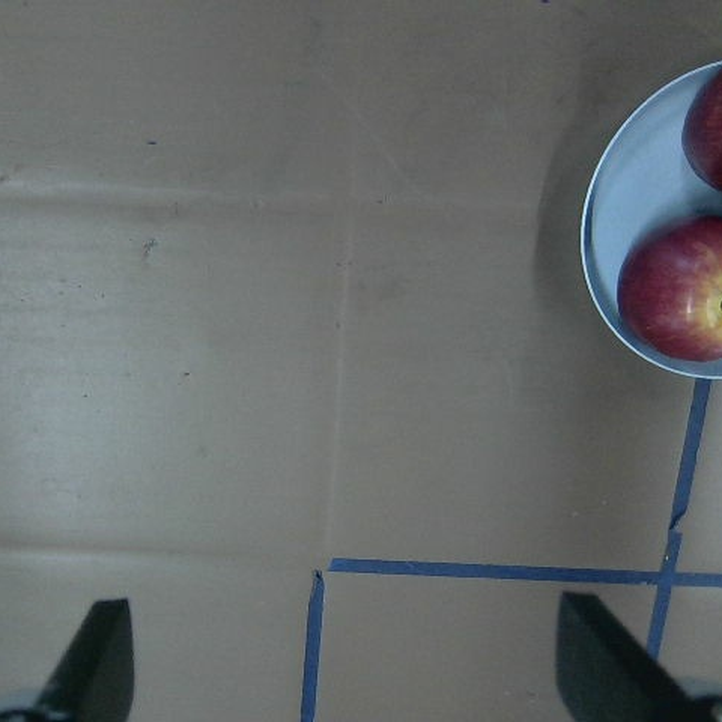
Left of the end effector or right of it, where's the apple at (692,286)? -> right
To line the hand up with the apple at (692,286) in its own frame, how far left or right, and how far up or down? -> Right by 7.6 inches, then up by 3.0 inches
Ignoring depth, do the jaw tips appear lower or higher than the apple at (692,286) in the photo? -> Lower
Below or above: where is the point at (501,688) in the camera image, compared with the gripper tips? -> Below
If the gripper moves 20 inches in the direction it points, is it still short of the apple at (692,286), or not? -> No
